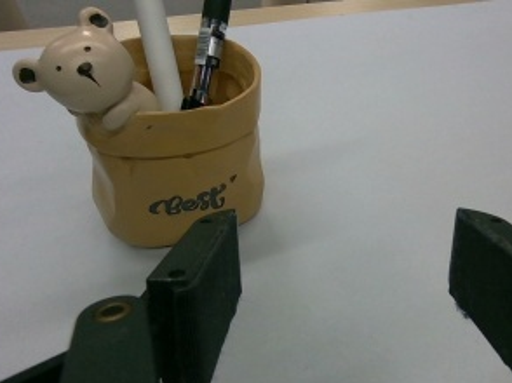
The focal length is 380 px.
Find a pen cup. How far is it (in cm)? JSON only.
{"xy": [178, 171], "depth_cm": 15.3}
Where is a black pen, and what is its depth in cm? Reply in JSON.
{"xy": [216, 21], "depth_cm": 16.5}
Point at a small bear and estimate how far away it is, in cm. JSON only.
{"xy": [82, 68], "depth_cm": 11.4}
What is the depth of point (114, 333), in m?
0.061
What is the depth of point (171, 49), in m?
0.169
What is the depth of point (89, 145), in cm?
14.5
